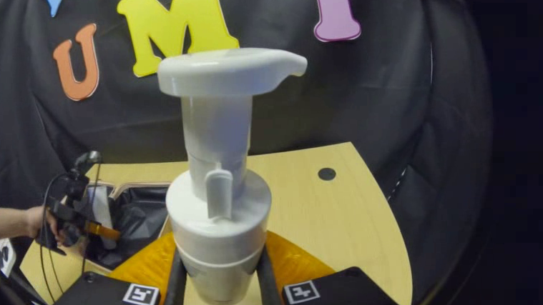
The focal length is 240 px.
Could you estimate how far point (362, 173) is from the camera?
0.672m

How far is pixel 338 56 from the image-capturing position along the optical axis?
62.9cm

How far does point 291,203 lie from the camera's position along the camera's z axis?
0.605 meters

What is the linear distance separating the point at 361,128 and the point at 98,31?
993 millimetres

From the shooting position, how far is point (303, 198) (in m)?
0.615

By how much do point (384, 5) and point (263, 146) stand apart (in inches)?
26.98

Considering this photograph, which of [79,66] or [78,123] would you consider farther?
[78,123]

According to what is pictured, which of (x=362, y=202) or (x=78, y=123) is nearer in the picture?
(x=362, y=202)

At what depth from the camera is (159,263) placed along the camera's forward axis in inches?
3.57

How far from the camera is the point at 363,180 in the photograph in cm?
64.8

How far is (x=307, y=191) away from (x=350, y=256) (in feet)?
0.814

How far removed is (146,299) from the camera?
0.194 feet

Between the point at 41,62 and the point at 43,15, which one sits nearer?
the point at 43,15

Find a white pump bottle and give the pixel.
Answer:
(218, 208)

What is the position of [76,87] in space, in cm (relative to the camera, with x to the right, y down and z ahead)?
(-71.5, -28.4, 62.5)

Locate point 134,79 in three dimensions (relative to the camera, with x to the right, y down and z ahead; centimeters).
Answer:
(-45.0, -28.4, 65.6)

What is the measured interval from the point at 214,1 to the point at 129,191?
696 millimetres

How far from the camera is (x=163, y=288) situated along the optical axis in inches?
2.90
